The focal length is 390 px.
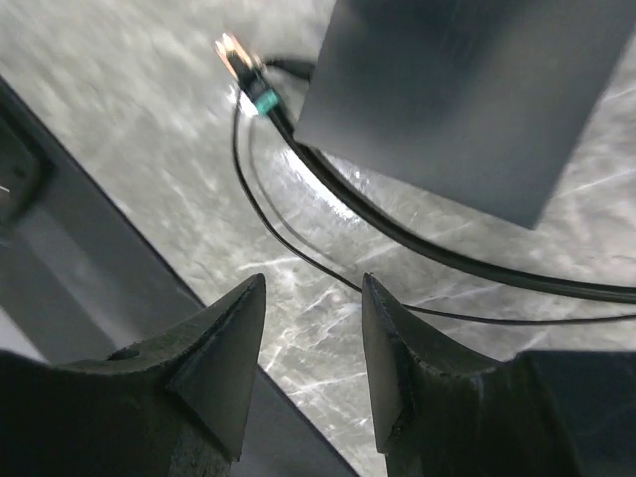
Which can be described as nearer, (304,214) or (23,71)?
(304,214)

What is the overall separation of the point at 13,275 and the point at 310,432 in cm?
21.6

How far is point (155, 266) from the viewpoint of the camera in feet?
0.737

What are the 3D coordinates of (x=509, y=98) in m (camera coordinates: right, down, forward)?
(0.066, -0.048, 0.133)

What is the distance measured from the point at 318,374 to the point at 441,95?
0.145 meters

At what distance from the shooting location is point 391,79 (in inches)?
5.68

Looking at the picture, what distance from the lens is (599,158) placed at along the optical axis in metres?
0.149

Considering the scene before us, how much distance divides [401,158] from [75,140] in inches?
7.63

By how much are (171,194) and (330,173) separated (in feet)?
0.302

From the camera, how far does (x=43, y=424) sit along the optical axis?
0.041 m

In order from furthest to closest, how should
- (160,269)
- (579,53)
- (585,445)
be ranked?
1. (160,269)
2. (579,53)
3. (585,445)

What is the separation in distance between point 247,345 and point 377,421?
43 millimetres

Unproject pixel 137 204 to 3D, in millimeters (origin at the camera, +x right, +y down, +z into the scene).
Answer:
(-102, -19, 224)

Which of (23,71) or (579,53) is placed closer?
(579,53)

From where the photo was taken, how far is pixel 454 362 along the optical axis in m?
0.069

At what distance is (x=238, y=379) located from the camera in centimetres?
10.8

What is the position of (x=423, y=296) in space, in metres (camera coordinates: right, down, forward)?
(0.049, 0.027, 0.180)

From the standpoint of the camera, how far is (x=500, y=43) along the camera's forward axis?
13.1 centimetres

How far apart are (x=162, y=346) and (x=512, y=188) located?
122mm

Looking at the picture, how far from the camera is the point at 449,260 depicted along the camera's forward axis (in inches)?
6.74

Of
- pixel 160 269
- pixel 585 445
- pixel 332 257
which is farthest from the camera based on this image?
pixel 160 269

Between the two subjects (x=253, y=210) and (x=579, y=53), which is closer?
(x=579, y=53)

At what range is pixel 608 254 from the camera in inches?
6.04
